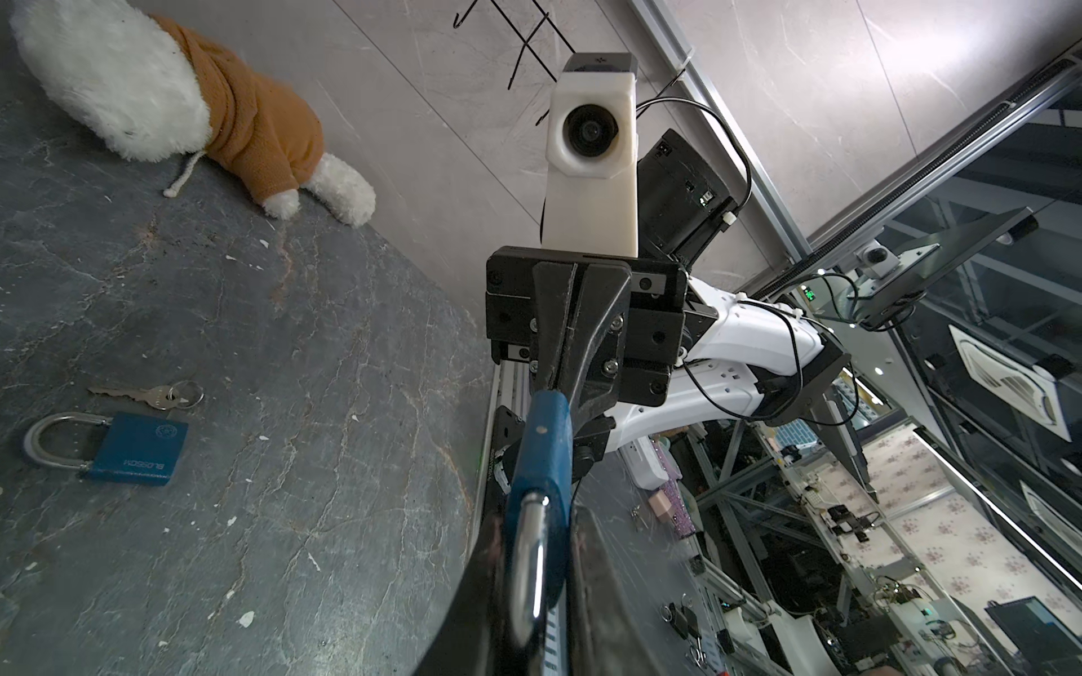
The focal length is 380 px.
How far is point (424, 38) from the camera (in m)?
0.523
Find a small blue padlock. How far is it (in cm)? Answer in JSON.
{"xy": [137, 456], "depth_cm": 22.0}
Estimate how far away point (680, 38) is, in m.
0.499
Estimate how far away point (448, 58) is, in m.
0.534
